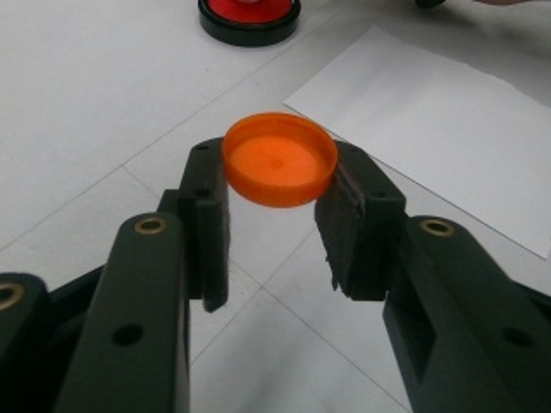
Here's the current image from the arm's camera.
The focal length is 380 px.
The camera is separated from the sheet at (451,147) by 21.0 centimetres.
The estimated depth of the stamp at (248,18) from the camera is 23.8 centimetres.
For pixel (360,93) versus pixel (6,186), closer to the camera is pixel (6,186).
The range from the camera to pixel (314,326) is 14.9 centimetres.
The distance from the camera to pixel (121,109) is 20.1 centimetres.
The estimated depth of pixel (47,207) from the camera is 16.4 centimetres.
